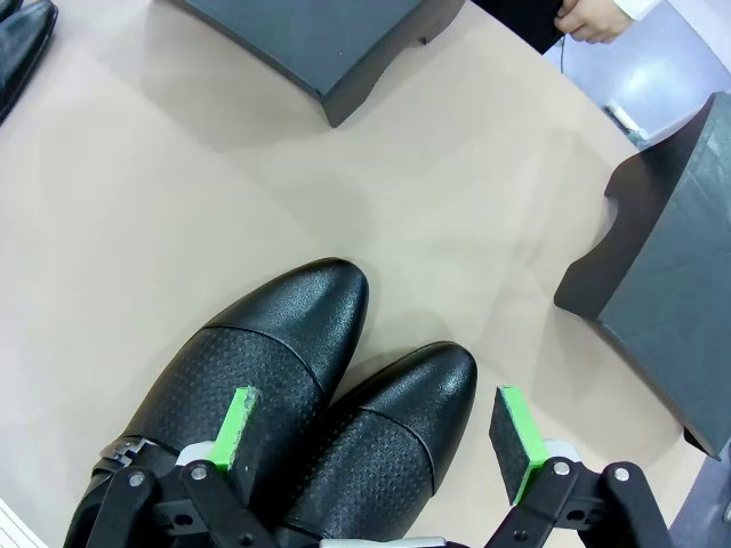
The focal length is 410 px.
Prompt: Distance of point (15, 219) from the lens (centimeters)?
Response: 23 centimeters

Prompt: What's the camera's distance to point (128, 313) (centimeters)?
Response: 24 centimeters

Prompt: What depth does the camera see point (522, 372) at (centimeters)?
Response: 28 centimeters

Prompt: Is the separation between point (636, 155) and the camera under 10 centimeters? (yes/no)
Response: No

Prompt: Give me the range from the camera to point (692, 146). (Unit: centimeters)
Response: 23 centimeters

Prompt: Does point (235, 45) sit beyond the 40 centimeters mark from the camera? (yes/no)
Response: No

